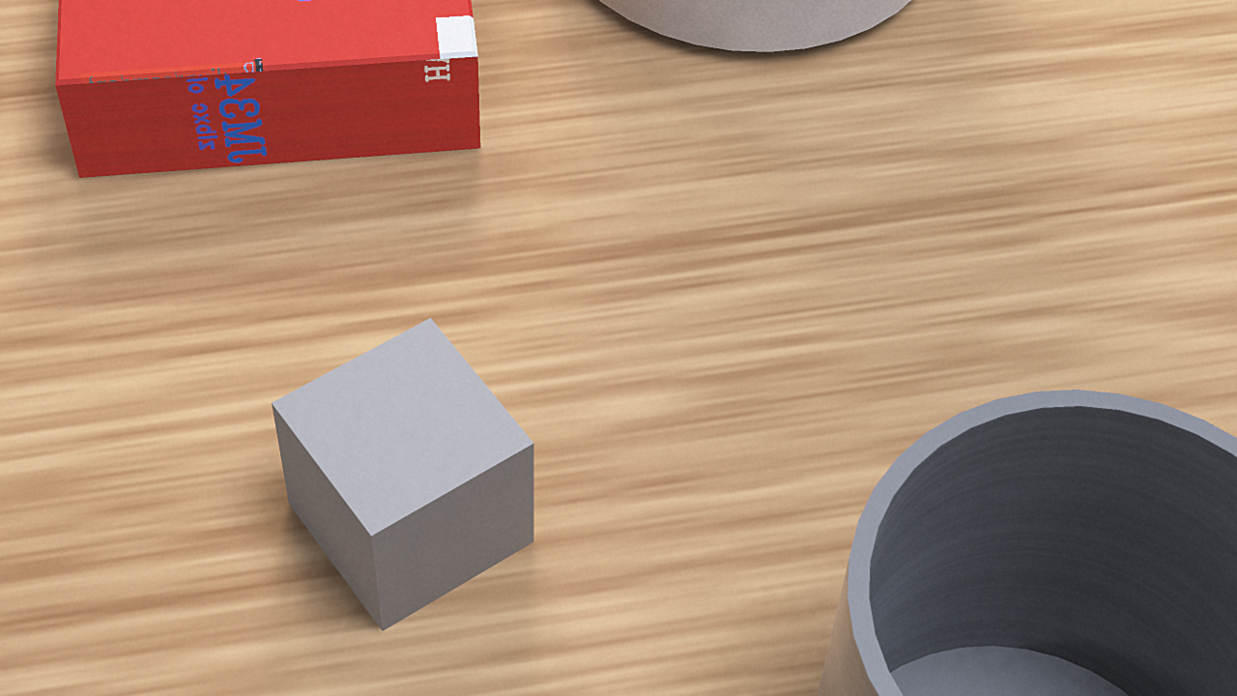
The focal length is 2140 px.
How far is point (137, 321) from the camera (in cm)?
42.0
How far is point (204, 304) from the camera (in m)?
0.423
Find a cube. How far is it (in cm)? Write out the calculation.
Position in the image: (407, 472)
Edge pixels: (346, 363), (473, 577)
Size in pixels = sqrt((473 - 346)^2 + (577 - 363)^2) = 249 px
Physical size: about 4.6 cm
Depth = focal length * physical size / size in pixels = 2140 * 4.6 / 249 = 39.5 cm
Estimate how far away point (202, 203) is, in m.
0.438
